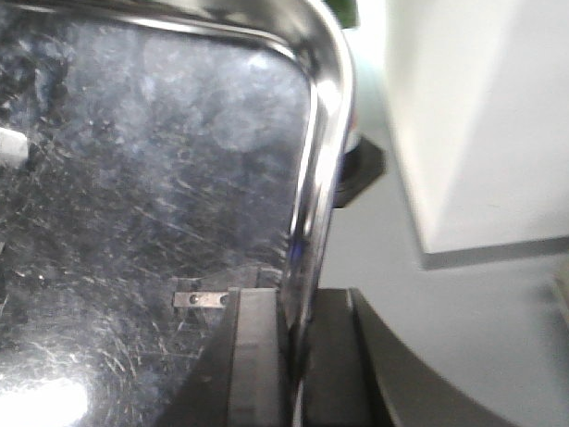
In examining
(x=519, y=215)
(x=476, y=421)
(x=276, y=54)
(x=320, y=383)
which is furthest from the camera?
(x=519, y=215)

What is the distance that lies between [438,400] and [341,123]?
0.275 feet

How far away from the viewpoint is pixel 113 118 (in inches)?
6.30

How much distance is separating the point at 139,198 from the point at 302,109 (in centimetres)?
6.2

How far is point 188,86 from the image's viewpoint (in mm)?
158

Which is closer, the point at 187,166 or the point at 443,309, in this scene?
the point at 187,166

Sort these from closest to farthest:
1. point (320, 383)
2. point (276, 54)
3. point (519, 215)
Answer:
1. point (320, 383)
2. point (276, 54)
3. point (519, 215)

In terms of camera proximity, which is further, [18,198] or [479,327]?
[479,327]

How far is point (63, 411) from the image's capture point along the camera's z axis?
0.153 m

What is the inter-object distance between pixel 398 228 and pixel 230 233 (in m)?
1.116

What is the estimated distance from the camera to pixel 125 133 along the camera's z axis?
0.159 metres

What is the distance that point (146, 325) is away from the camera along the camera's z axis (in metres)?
0.153

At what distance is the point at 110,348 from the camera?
0.153 meters

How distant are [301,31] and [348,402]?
0.108 m

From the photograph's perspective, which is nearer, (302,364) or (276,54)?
(302,364)

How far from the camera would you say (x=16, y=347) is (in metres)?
0.158

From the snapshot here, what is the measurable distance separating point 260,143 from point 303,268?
5.1 centimetres

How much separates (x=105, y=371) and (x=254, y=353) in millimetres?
83

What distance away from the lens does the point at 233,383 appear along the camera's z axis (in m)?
0.085

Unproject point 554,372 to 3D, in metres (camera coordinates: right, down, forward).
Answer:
(0.580, 0.342, 1.005)

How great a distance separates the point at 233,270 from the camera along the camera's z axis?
0.152 m

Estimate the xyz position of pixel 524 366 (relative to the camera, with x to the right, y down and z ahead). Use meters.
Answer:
(0.500, 0.318, 0.977)

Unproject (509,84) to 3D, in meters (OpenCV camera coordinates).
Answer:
(0.317, -0.182, 0.646)
